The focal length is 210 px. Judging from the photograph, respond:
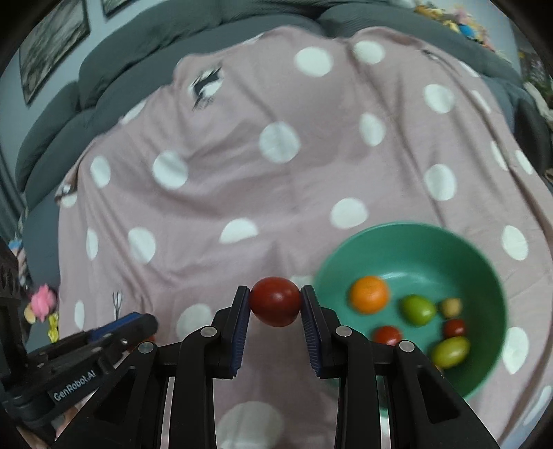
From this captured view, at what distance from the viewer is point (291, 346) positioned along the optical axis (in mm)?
202

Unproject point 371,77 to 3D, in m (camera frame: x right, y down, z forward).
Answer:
(0.197, -0.327, 0.313)

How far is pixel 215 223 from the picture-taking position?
38.8 cm

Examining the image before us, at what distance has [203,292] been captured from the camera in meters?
0.33

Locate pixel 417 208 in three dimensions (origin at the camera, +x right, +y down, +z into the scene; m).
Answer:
(0.255, -0.051, 0.320)

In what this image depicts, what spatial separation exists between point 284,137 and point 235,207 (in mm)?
151

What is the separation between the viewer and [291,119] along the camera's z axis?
321mm

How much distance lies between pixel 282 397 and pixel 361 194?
35.1 cm

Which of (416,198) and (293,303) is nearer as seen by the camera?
(293,303)

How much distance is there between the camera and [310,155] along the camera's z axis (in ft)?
1.17

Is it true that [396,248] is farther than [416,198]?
No

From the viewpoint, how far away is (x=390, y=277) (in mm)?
242

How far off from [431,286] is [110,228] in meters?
0.55

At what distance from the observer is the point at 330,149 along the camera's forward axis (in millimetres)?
361

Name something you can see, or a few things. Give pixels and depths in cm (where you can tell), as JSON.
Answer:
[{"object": "red tomato-like fruit", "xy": [275, 301], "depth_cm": 10.5}, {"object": "grey cushion", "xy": [170, 38]}, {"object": "green bowl", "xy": [484, 269]}, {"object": "orange fruit", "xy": [369, 294], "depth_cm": 20.7}]

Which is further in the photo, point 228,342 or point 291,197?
point 291,197

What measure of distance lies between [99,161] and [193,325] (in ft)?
1.28

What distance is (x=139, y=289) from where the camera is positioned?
12.79 inches
